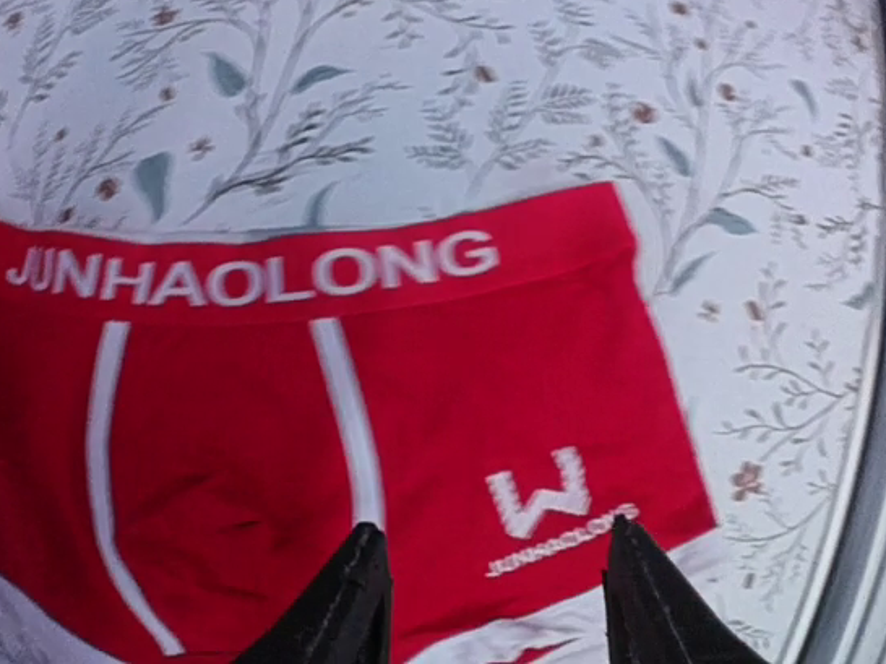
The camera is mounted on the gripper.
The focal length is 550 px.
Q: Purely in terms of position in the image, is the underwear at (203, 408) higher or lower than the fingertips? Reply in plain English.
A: The underwear at (203, 408) is higher in the image.
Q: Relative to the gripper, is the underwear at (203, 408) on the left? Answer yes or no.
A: yes
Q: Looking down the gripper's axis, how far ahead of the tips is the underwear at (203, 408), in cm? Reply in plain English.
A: To be level with the underwear at (203, 408), the gripper must still advance 8.2 centimetres.
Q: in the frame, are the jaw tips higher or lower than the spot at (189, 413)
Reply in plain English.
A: The jaw tips are lower in the frame.
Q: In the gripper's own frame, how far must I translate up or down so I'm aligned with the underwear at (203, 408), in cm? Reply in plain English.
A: In the end effector's frame, the vertical correction needed to align with the underwear at (203, 408) is 4.2 centimetres down.
